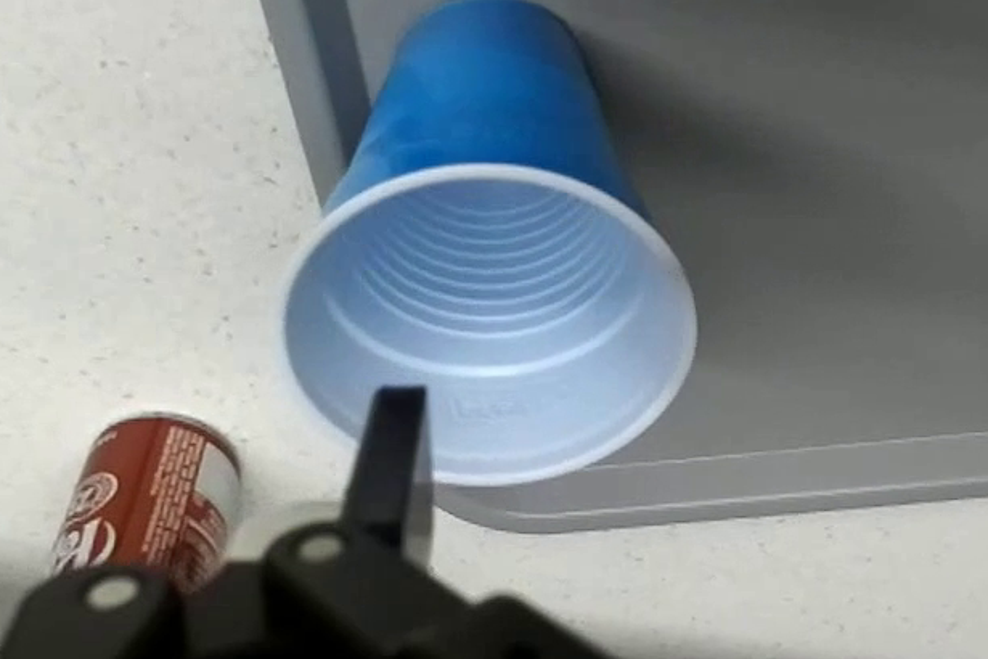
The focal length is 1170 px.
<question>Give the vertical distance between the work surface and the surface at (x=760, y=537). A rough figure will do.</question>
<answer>~0 in</answer>
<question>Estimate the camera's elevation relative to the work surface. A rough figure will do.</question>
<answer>~12 in</answer>
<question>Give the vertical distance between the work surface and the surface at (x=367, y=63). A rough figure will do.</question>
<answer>~0 in</answer>
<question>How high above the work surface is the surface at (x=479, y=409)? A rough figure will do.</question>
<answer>~4 in</answer>
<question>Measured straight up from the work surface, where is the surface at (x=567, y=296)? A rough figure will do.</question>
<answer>~3 in</answer>
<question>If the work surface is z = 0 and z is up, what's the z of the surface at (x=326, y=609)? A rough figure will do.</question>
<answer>~10 in</answer>
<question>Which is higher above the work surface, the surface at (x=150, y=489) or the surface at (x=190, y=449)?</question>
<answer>The surface at (x=150, y=489)</answer>
